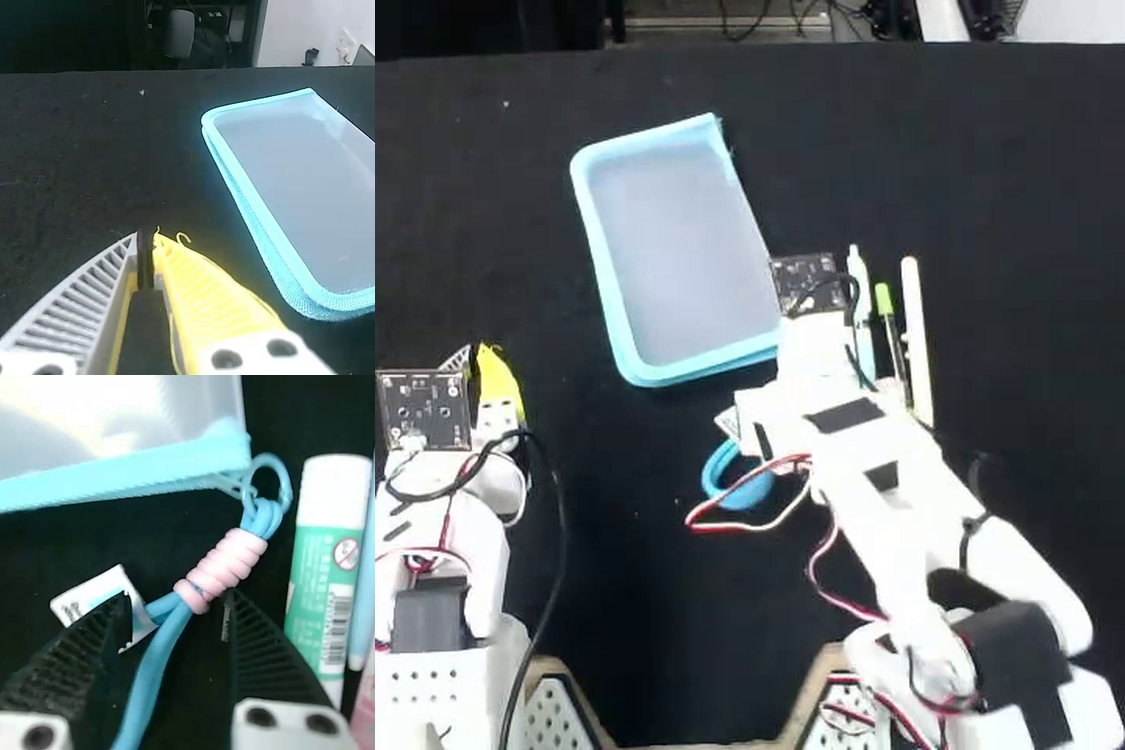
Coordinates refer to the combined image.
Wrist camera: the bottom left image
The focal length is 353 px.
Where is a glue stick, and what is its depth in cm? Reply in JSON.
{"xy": [327, 570], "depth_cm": 11.7}
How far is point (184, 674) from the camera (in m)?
0.14
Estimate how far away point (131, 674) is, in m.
0.14
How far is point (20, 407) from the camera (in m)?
0.14
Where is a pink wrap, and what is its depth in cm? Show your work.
Position in the image: (225, 567)
Opposite edges: (187, 603), (255, 536)
Size in the image = √((255 − 187)² + (603 − 536)²) = 95 px
Real size ≈ 3.4 cm
Depth = focal length × real size / size in the image = 353 × 3.4 / 95 = 12.6 cm
